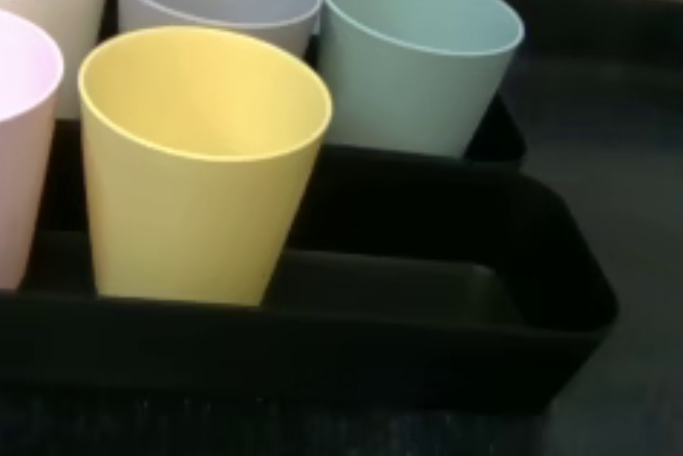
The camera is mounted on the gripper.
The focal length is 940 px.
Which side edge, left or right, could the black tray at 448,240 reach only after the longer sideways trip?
Left.

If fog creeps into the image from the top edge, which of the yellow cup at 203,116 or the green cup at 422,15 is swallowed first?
The green cup.

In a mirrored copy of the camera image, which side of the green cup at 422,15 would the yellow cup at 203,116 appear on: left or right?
Right.

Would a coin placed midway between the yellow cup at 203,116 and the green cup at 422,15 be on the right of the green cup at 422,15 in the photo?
No.

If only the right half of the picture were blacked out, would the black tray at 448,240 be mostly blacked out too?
Yes.

